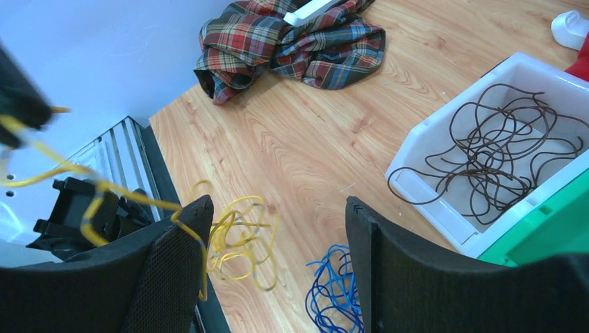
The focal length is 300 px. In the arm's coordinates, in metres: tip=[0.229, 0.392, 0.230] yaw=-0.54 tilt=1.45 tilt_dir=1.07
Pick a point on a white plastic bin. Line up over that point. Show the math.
White plastic bin: at (522, 72)
Spot straight below the gripper: (350, 287)
Gap right in the picture: about 0.208 m
Gap up in the picture: about 0.180 m
Picture right, in the arm's axes = (cos(yaw), sin(yaw)) = (cos(-0.54), sin(-0.54)) = (0.858, -0.514)
Picture up, in the arm's axes = (-sin(yaw), cos(yaw)) = (0.514, 0.858)
Move = gap right * picture right + gap up * picture up = 0.208 * (0.858, -0.514) + 0.180 * (0.514, 0.858) = (0.271, 0.048) m
Target = tip + move = (0.229, 0.392) + (0.271, 0.048) = (0.500, 0.440) m
Length of the move = sqrt(0.271^2 + 0.048^2) = 0.275 m
Already lined up (within 0.02 m)? 0.275 >= 0.02, so no
